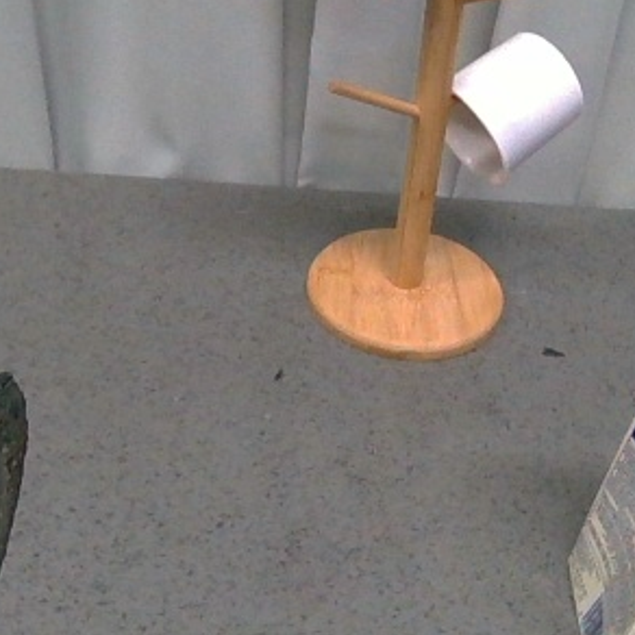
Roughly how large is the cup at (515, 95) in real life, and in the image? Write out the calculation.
Actual size ≈ 8.8 cm
Opposite edges: (452, 151), (562, 56)
Apparent size = √((562 - 452)² + (151 - 56)²) = 145 px
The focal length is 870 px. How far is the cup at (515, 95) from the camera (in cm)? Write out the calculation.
Depth = focal length × actual size / apparent size = 870 × 8.8 / 145 = 52.8 cm
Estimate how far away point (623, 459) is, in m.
0.37
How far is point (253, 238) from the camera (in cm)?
63.7
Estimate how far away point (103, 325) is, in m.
0.55
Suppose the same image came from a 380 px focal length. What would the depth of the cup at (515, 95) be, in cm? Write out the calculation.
Depth = focal length × actual size / apparent size = 380 × 8.8 / 145 = 23.1 cm
